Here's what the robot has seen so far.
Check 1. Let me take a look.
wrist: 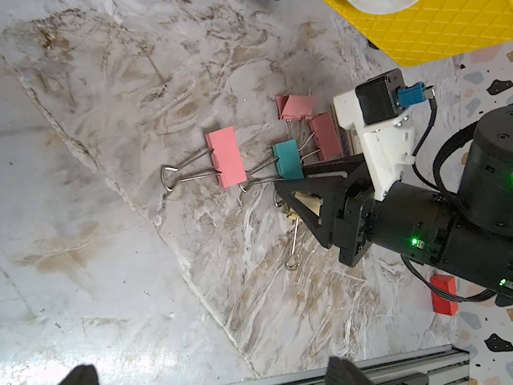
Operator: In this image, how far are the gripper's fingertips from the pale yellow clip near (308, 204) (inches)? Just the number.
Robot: 11
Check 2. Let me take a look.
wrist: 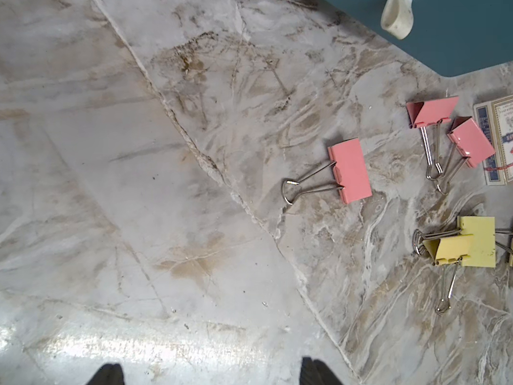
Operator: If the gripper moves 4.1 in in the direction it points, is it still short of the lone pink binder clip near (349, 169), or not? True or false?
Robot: True.
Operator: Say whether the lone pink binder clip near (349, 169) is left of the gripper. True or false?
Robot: False.
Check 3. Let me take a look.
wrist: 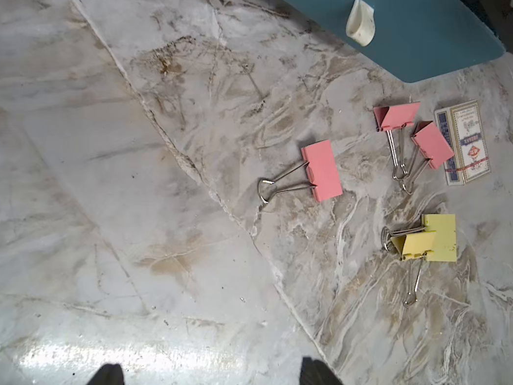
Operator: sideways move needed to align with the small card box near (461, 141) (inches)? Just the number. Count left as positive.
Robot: -11
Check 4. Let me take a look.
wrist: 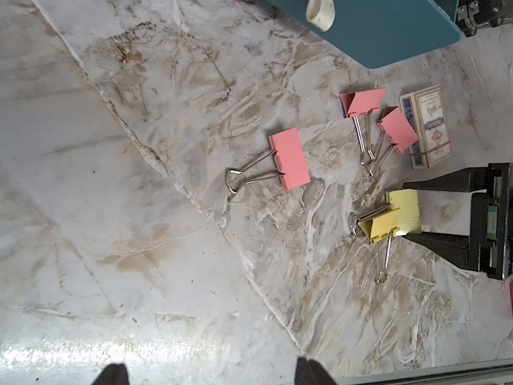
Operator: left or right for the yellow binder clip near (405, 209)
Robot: right
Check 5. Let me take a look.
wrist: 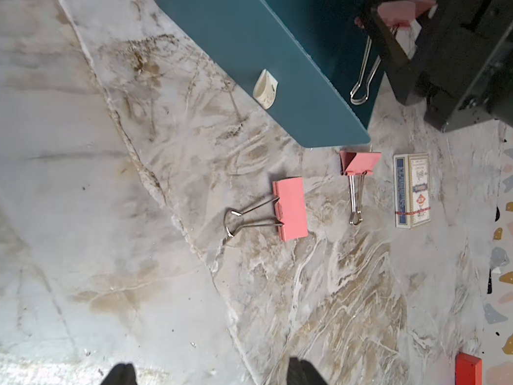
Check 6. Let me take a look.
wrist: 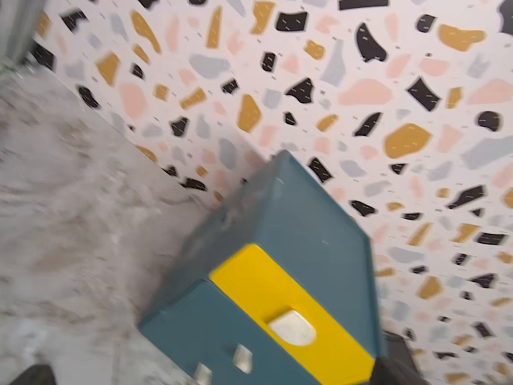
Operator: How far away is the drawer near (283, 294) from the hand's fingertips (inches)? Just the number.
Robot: 9
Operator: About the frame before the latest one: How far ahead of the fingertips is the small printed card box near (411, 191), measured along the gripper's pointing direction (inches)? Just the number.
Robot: 12
